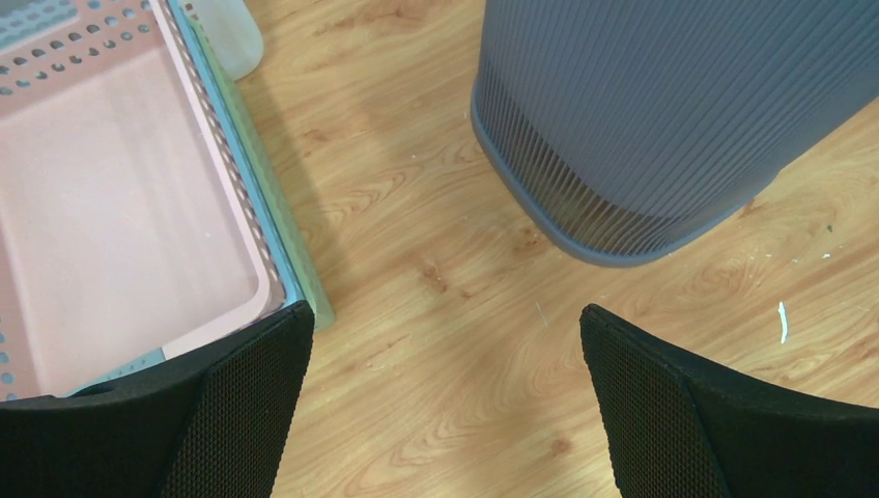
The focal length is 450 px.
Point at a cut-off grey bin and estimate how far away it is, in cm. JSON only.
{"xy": [651, 103], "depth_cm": 21.9}
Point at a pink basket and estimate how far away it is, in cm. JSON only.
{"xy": [138, 272], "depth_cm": 33.1}
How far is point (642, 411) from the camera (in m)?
0.101
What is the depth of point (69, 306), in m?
0.328
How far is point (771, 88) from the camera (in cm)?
18.4
